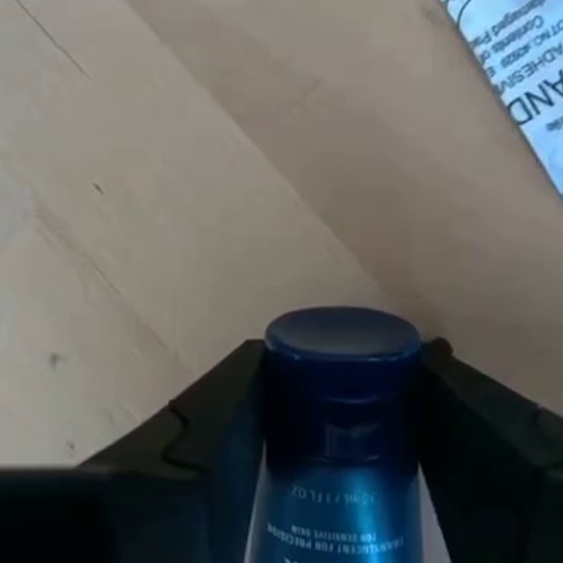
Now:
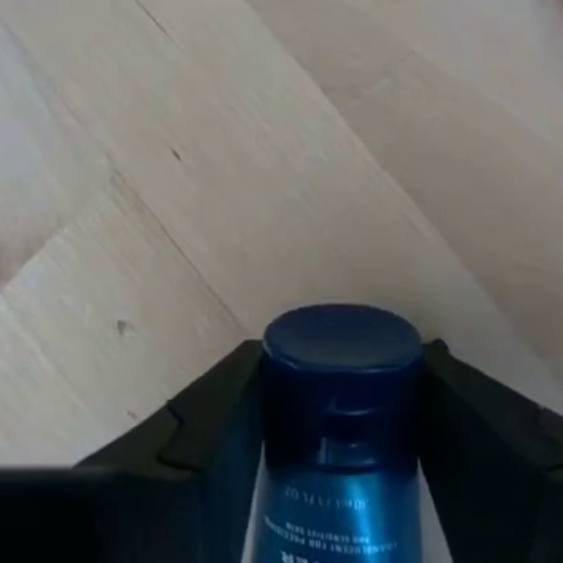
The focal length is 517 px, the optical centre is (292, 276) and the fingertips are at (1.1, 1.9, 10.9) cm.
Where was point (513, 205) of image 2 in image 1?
[422, 227]
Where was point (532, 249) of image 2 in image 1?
[443, 269]
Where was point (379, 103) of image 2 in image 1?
[291, 132]
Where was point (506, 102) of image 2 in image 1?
[408, 129]
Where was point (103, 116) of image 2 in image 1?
[23, 151]
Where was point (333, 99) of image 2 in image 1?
[246, 128]
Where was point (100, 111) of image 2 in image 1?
[20, 146]
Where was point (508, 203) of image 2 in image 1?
[418, 226]
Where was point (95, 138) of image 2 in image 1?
[16, 172]
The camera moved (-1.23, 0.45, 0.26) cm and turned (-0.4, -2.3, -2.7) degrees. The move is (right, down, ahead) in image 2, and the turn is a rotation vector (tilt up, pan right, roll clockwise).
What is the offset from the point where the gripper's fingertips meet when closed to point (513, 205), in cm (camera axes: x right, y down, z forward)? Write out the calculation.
Same point in image 1: (422, 227)
Lens distortion: small
Corrected for the turn = (422, 227) rotated by (0.4, 2.3, 2.7) degrees = (447, 230)
Shift in x = 447 − 513 = -66 px
Pixels from centre = 447 − 292 = 155 px
Depth = (focal length × move right − pixels from centre × move ahead) / shift = (517 × (-1.23) − 155 × 0.26) / (-66) = (-635.91 − 40.3) / (-66) = -676.21 / (-66) = 10.2 cm
Right of the camera = (x − centre x) × depth / focal length = (513 − 292) × 10.2 / 517 = 4.4 cm
Down from the camera = (y − centre y) × depth / focal length = (205 − 276) × 10.2 / 517 = -1.4 cm
Offset = (right, down, depth) − fingertips = (4.4, -1.4, 10.2) − (1.1, 1.9, 10.9) = (3.3, -3.3, -0.7) cm
Between the fingers? no
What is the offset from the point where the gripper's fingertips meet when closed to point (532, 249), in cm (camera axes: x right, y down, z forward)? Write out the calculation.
Same point in image 1: (443, 269)
Lens distortion: small
Corrected for the turn = (443, 269) rotated by (0.4, 2.3, 2.7) degrees = (466, 273)
Shift in x = 466 − 532 = -66 px
Pixels from centre = 466 − 292 = 174 px
Depth = (focal length × move right − pixels from centre × move ahead) / shift = (517 × (-1.23) − 174 × 0.26) / (-66) = (-635.91 − 45.24) / (-66) = -681.15 / (-66) = 10.3 cm
Right of the camera = (x − centre x) × depth / focal length = (532 − 292) × 10.3 / 517 = 4.8 cm
Down from the camera = (y − centre y) × depth / focal length = (249 − 276) × 10.3 / 517 = -0.5 cm
Offset = (right, down, depth) − fingertips = (4.8, -0.5, 10.3) − (1.1, 1.9, 10.9) = (3.7, -2.4, -0.6) cm
Between the fingers? no
